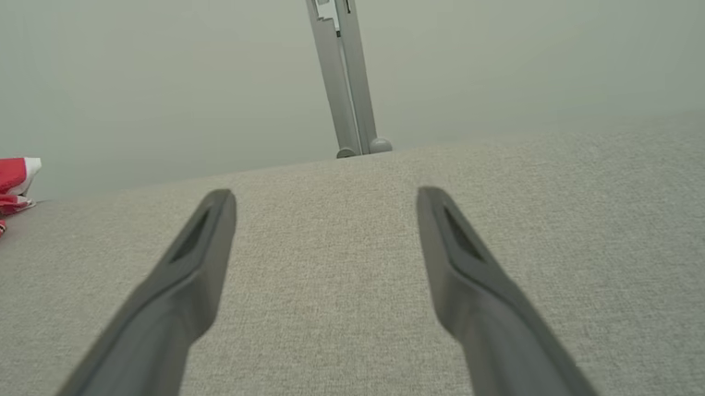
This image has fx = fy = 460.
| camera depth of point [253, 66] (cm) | 67.1 |
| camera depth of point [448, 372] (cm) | 25.1 |
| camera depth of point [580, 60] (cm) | 63.7 |
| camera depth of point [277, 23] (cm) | 63.7 |
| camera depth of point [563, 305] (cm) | 27.6 |
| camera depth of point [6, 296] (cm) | 36.7 |
